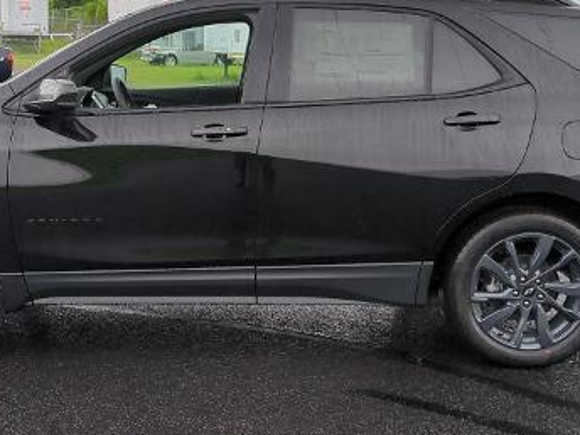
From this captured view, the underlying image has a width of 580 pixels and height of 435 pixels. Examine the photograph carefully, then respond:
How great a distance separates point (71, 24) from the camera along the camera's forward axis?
58202mm

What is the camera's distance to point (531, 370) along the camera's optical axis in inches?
186

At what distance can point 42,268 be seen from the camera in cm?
446

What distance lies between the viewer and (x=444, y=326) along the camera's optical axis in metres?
5.43

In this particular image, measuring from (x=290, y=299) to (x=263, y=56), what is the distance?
3.86ft

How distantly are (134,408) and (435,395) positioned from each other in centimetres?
136

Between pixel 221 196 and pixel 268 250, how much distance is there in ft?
1.13

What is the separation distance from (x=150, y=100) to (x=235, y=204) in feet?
3.51

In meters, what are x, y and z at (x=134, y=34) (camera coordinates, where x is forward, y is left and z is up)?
(4.54, 0.76, 0.89)

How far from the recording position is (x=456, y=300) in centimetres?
462

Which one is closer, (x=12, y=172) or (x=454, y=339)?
(x=12, y=172)

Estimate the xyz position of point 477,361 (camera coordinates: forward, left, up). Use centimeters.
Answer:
(480, -94, -72)

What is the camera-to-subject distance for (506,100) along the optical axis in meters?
4.53

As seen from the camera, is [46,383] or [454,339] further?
[454,339]

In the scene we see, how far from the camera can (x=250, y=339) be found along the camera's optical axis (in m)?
5.03

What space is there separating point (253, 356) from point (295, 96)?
4.33ft

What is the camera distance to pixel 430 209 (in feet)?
14.8

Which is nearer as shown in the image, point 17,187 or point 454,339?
point 17,187

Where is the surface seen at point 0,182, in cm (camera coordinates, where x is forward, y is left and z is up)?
(435, 135, 16)

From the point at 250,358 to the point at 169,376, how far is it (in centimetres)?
48

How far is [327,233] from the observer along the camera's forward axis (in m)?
4.50
